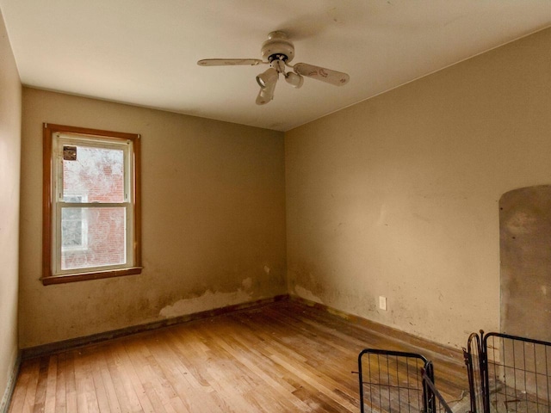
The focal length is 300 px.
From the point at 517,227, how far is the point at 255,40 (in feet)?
7.54

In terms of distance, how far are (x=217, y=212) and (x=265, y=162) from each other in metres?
1.03

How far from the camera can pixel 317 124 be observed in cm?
394

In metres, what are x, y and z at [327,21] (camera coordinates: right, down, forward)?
(0.33, -1.19, 1.94)

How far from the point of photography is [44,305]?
9.27 ft

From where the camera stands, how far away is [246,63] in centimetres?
190

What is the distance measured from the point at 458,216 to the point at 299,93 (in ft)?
6.14

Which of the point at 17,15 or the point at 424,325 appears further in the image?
the point at 424,325

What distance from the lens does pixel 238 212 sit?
403 centimetres

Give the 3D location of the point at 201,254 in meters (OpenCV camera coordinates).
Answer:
(-0.90, 0.59, 3.72)

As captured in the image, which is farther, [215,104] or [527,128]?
[215,104]

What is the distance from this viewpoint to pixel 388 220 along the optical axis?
3.08 meters

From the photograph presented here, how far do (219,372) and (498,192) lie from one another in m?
2.58

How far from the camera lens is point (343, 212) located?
11.7 ft

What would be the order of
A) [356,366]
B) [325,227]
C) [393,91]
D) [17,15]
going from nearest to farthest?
[17,15] < [356,366] < [393,91] < [325,227]

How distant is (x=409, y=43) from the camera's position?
2213 mm

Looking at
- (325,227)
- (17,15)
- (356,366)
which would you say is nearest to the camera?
(17,15)

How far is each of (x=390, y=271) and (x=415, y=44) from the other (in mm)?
2030

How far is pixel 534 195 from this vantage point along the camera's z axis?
6.88 ft

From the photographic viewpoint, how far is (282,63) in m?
2.11

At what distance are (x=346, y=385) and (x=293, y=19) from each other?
2532 millimetres

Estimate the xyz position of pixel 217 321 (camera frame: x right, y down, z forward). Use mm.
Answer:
(-690, 1364, 3594)

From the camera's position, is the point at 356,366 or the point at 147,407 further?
the point at 356,366
